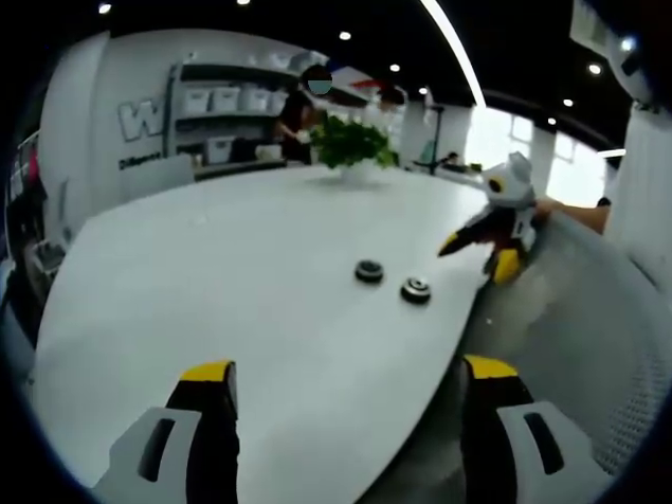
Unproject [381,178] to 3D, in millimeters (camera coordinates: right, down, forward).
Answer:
(255, -417, 1207)

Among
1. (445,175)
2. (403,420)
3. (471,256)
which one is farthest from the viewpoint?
(445,175)

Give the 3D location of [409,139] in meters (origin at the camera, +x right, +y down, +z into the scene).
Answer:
(1.687, -2.657, 4.605)

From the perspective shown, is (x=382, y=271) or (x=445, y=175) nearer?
(x=382, y=271)

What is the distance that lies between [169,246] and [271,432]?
412mm

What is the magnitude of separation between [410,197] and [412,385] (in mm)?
784

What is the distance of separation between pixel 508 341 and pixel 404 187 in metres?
0.941

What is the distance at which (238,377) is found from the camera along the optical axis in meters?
0.170

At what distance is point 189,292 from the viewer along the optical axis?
0.264 metres

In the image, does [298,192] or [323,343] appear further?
[298,192]

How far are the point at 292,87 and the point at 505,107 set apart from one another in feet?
14.635

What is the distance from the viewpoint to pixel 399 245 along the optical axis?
0.442 metres

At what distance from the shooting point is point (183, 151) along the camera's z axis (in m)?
1.903

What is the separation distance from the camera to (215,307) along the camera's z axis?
0.248m

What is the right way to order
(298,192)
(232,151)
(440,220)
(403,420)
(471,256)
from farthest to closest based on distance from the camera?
(232,151) → (298,192) → (440,220) → (471,256) → (403,420)

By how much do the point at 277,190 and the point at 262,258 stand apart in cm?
50.5

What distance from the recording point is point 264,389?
0.165 m

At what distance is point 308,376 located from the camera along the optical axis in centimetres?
18.3

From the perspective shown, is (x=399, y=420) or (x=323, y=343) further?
(x=323, y=343)

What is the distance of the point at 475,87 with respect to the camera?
2759 mm

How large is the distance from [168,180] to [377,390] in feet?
4.338

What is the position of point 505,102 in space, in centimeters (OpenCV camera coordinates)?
(368.5, -336.8, 304.3)

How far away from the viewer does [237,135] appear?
228.9cm
